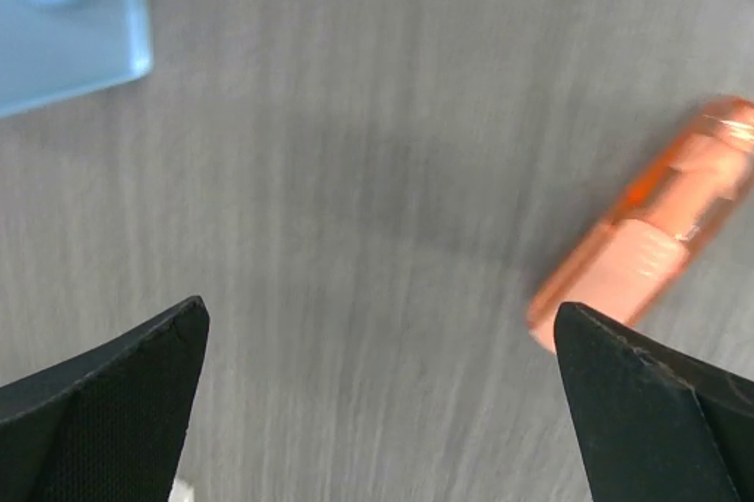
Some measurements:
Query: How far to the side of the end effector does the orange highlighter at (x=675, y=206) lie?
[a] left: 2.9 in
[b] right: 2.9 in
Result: [b] right: 2.9 in
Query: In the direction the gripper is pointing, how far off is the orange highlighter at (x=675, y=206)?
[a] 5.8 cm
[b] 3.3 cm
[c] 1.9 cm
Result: [c] 1.9 cm
